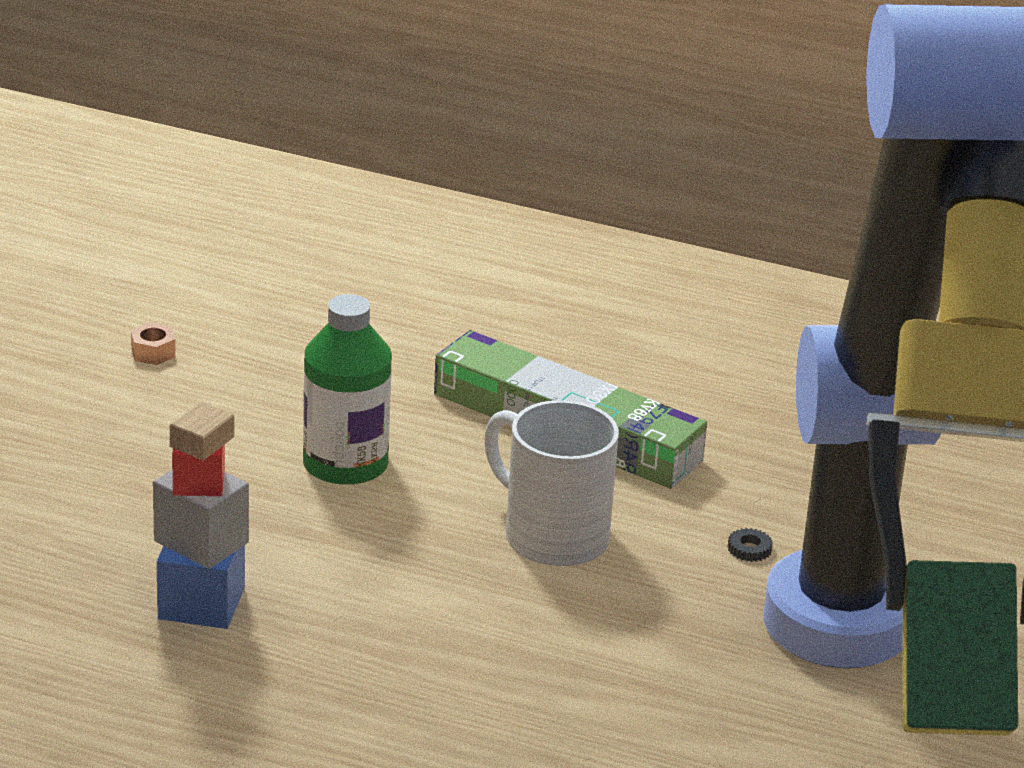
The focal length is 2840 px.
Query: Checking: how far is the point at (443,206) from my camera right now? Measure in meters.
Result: 2.44 m
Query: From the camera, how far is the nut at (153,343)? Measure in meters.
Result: 2.20 m
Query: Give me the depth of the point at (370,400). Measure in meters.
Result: 2.05 m
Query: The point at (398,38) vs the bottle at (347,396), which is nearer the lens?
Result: the bottle at (347,396)
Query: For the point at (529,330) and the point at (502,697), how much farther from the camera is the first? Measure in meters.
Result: 0.40 m
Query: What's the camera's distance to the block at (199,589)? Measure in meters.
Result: 1.91 m
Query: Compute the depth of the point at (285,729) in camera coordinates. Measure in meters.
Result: 1.84 m
